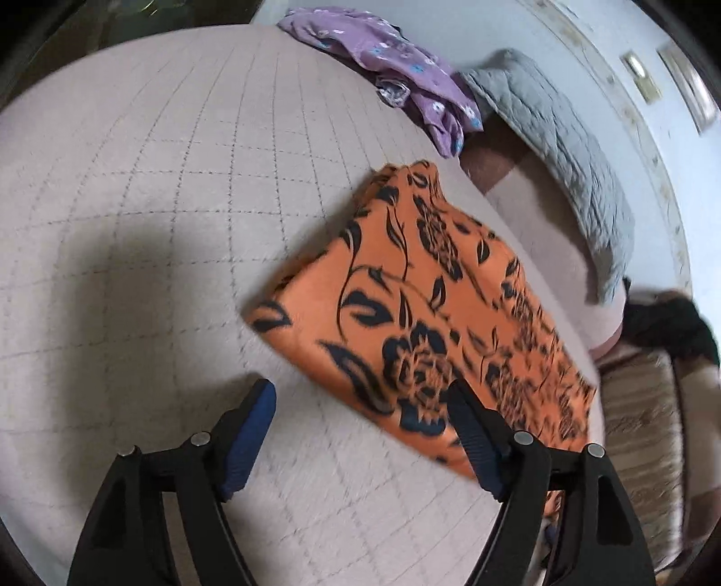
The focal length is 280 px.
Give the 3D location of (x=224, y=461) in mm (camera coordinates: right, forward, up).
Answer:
(-38, 62, -43)

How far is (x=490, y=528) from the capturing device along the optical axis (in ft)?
0.547

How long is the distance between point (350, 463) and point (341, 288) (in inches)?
3.61

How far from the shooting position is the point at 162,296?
105 millimetres

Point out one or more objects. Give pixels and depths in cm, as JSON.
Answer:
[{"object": "crumpled purple garment", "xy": [405, 76], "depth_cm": 33.3}, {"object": "grey quilted pillow", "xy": [563, 149], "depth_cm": 35.1}, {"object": "pale quilted bed", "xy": [180, 203], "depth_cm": 12.5}]

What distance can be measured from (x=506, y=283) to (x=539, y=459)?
0.248 meters

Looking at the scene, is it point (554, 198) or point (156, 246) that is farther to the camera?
point (554, 198)

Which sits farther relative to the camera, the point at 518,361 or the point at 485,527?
the point at 518,361

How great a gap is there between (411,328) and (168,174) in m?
0.177

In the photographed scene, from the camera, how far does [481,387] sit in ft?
0.608

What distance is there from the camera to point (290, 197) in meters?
0.177

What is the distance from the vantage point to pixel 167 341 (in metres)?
0.100

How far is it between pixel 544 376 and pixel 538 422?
75mm

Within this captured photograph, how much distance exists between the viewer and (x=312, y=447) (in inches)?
4.80

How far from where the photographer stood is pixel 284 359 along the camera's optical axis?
0.435 ft

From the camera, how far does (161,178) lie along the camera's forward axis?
121mm

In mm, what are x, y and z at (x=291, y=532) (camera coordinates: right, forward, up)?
(-32, 96, -105)
